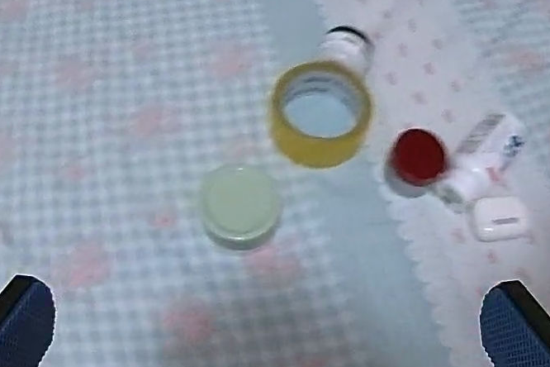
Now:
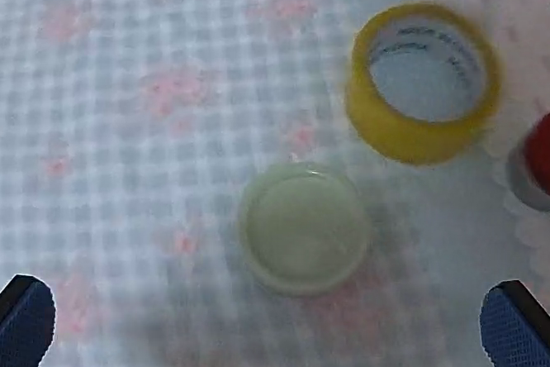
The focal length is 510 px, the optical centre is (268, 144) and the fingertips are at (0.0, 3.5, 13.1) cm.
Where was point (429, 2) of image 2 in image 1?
[326, 60]
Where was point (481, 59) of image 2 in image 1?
[360, 97]
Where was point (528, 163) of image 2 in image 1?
[394, 165]
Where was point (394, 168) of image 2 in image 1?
[301, 170]
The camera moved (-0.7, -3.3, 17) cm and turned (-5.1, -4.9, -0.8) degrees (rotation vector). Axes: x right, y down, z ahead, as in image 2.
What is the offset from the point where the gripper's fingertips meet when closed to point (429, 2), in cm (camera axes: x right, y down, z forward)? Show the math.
In image 1: (326, 60)
Lens distortion: too large to triangulate
Depth by eye: about 32.6 cm
Right of the camera: about 11.0 cm
Down from the camera: about -9.7 cm
Offset = (right, down, depth) - fingertips = (11.0, -9.7, 32.6) - (0.0, 3.5, 13.1) = (11.0, -13.2, 19.5) cm
Between the fingers? no
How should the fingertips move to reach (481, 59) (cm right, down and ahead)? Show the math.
In image 1: (360, 97)
Lens distortion: too large to triangulate
Depth by eye: about 30.8 cm
Right of the camera: about 13.9 cm
Down from the camera: about -5.5 cm
Offset = (right, down, depth) - fingertips = (13.9, -5.5, 30.8) - (0.0, 3.5, 13.1) = (13.9, -9.0, 17.7) cm
Between the fingers? no
